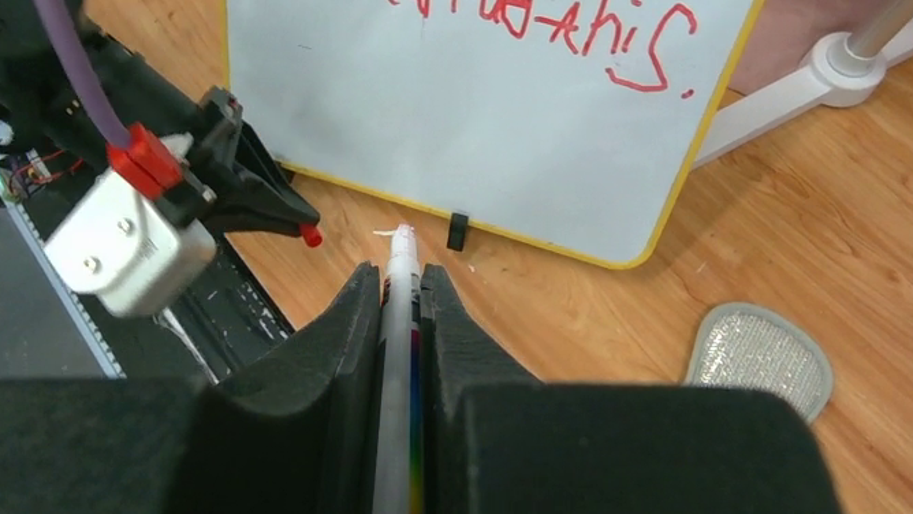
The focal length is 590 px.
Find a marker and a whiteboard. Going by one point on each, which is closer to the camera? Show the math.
Marker: at (395, 406), depth ≈ 10.3 cm
Whiteboard: at (491, 23), depth ≈ 37.3 cm
Comparison: 10.3 < 37.3
Answer: marker
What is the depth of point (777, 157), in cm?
48.0
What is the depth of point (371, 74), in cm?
41.8
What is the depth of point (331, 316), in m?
0.107
